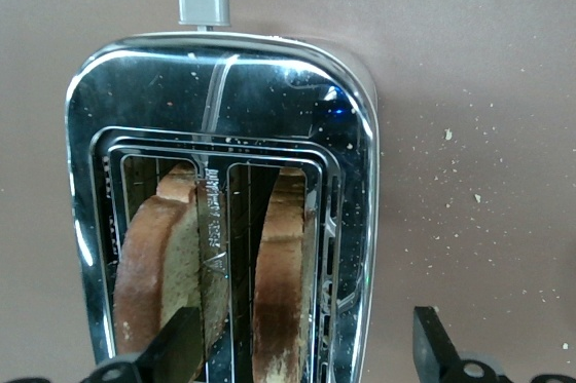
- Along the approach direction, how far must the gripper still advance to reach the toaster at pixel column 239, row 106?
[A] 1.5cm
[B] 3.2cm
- [A] 1.5cm
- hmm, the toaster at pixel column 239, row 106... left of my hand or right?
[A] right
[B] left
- [B] left
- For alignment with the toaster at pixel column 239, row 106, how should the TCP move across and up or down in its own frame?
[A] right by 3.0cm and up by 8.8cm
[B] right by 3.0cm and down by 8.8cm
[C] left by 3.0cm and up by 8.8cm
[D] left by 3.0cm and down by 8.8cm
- [C] left by 3.0cm and up by 8.8cm
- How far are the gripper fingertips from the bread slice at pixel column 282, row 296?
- 1.9cm
